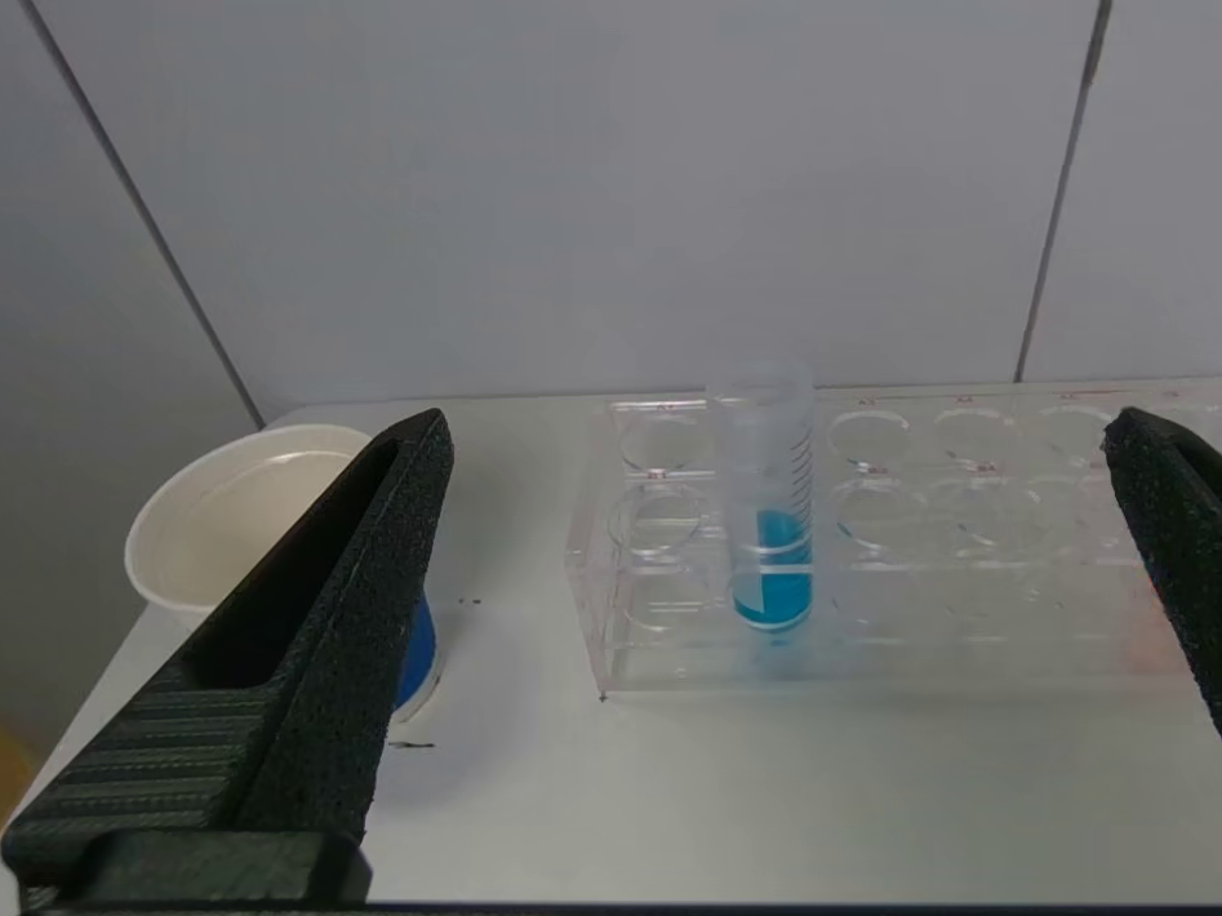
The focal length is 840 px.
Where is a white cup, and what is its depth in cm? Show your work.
Location: (229, 505)
Edges: (142, 595), (302, 425)
Size in the image = sqrt((302 - 142)^2 + (595 - 425)^2) = 233 px
Real size ≈ 7.4 cm
Depth = focal length * real size / size in the image = 840 * 7.4 / 233 = 26.7 cm
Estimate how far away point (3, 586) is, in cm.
58.9
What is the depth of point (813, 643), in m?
0.319
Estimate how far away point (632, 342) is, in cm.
41.9
